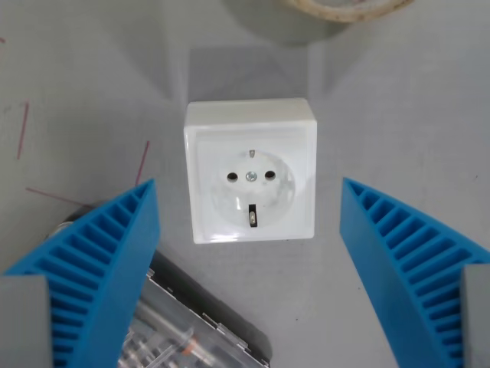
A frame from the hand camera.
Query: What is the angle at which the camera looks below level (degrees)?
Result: 67
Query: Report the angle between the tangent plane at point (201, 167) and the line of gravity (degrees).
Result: 88
